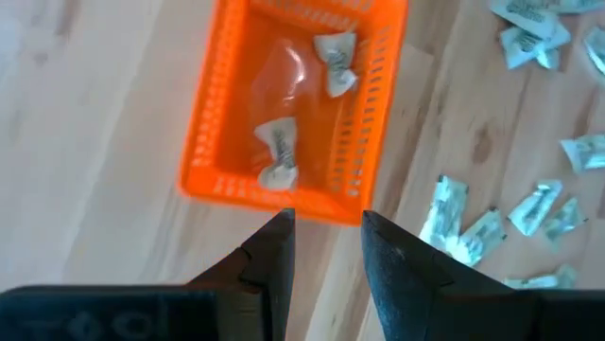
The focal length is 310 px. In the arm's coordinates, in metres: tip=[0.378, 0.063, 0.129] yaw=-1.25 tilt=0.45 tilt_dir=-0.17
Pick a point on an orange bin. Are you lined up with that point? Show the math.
Orange bin: at (343, 128)
Spot straight below the gripper: (282, 206)
Error right in the image ≈ 0.046 m
Error up in the image ≈ 0.059 m
Image right, in the arm's axes = (cos(yaw), sin(yaw)) = (cos(-1.25), sin(-1.25)) = (0.315, -0.949)
Image up, in the arm's axes = (-sin(yaw), cos(yaw)) = (0.949, 0.315)
Move = error right × image right + error up × image up = 0.046 × (0.315, -0.949) + 0.059 × (0.949, 0.315) = (0.070, -0.025) m
New position = tip + move = (0.378, 0.063) + (0.070, -0.025) = (0.448, 0.038) m
Distance to move = √(0.070² + (-0.025)²) = 0.074 m
Lined up (within 0.02 m)? 0.074 ≥ 0.02, so no
